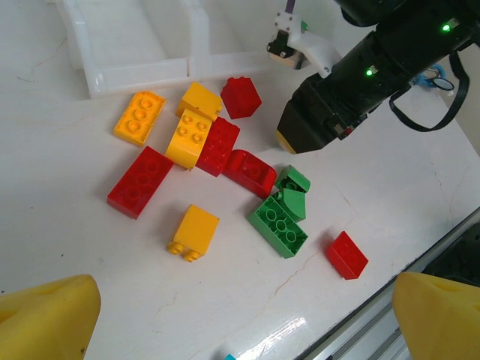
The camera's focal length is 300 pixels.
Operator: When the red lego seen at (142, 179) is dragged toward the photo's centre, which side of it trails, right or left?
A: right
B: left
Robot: B
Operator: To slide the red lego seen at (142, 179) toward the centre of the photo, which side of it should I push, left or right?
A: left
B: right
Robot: A
